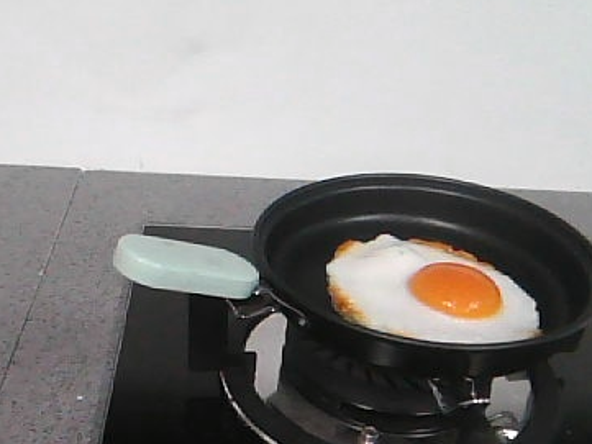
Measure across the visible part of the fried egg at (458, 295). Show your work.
Real size ≈ 9.8 cm
Endpoints: (327, 275), (536, 307)
Size in the image = √((536 − 327)² + (307 − 275)²) = 211 px
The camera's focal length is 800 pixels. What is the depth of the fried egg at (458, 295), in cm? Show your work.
Distance from the camera = focal length × real size ÷ size in the image = 800 × 9.8 ÷ 211 = 37.2 cm
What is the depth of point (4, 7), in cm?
60.0
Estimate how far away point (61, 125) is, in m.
0.653
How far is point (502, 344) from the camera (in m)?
0.328
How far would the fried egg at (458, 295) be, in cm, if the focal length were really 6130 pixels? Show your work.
Distance from the camera = focal length × real size ÷ size in the image = 6130 × 9.8 ÷ 211 = 284.7 cm
